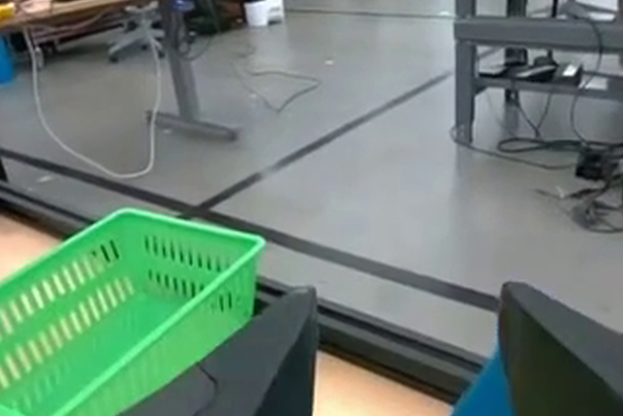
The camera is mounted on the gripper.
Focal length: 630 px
How far ahead of the fingertips, along the gripper's axis, is the green basket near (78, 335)?
(A) 100.3 centimetres
(B) 35.6 centimetres
(C) 59.8 centimetres
(D) 21.2 centimetres
-> D
What left-right shift would put the TCP in line with the green basket?
(A) 16.3 centimetres left
(B) 16.3 centimetres right
-> A
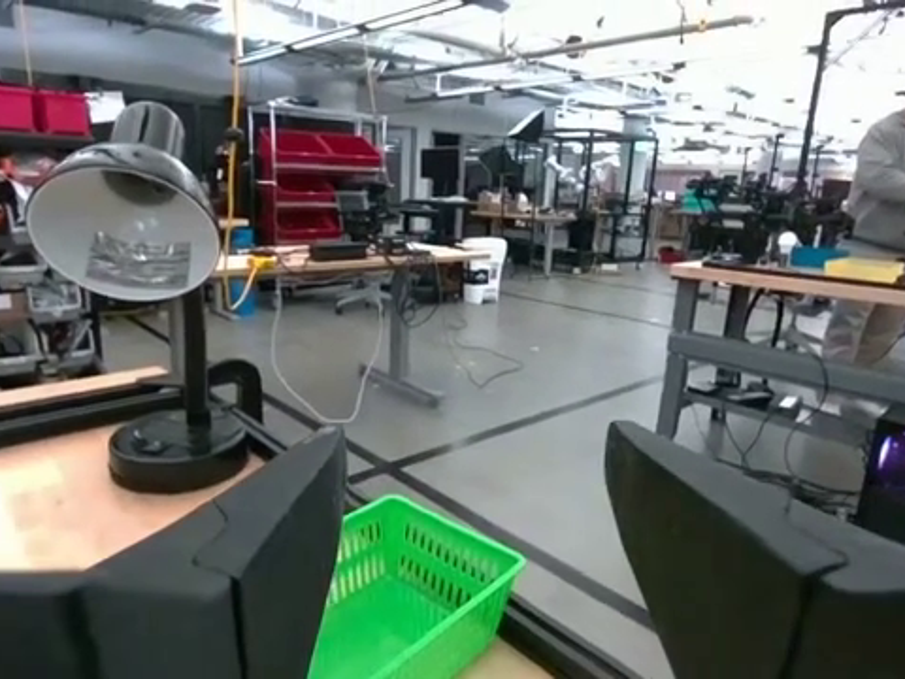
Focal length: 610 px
How far ahead of the fingertips, along the gripper's axis, is the green basket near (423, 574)?
(A) 22.5 centimetres
(B) 105.0 centimetres
(C) 48.6 centimetres
-> A
What left-right shift would put the TCP in line with the green basket?
-> 0.4 centimetres left
